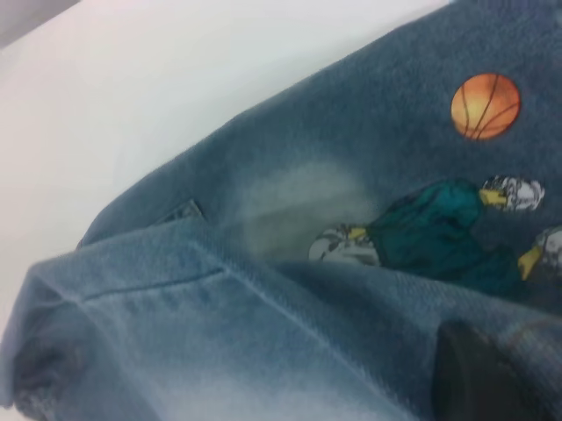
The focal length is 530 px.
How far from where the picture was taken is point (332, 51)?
276 mm

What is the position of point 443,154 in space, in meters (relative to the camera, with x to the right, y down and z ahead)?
(0.072, -0.026, 0.233)

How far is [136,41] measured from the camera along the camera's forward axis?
1.331ft

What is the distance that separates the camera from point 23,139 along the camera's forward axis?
0.57 meters

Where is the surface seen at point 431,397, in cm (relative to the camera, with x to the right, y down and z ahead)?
(3.4, 4.0, 11.7)

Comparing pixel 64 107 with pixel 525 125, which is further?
pixel 64 107

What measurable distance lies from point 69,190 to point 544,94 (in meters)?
0.41

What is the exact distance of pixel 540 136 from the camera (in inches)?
8.15

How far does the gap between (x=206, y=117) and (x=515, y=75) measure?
0.20 m

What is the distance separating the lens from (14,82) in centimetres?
57.7

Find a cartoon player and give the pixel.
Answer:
(440, 237)

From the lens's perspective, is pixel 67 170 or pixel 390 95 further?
pixel 67 170

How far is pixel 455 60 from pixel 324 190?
0.277 ft

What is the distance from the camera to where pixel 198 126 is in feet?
1.17

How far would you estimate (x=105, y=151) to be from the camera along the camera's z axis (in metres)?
0.45

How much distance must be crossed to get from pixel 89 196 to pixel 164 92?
5.56 inches

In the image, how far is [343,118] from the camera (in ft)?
0.85
